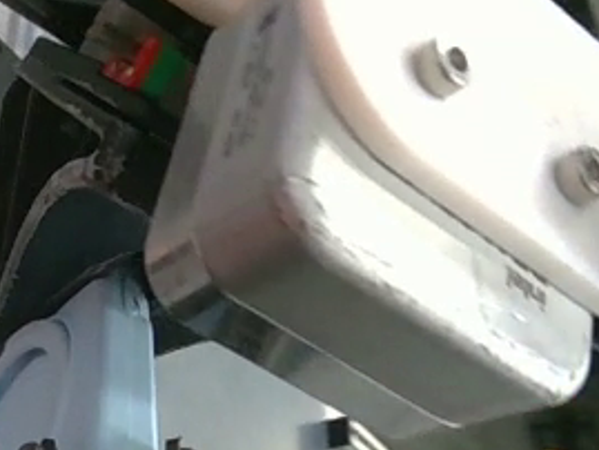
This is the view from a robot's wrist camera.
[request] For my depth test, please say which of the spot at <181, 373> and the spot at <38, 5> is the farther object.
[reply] the spot at <181, 373>
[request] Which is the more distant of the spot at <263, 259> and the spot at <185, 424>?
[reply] the spot at <185, 424>
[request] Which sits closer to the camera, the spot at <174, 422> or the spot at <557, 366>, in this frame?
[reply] the spot at <557, 366>
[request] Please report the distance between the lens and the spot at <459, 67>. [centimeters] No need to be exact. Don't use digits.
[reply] nine centimetres
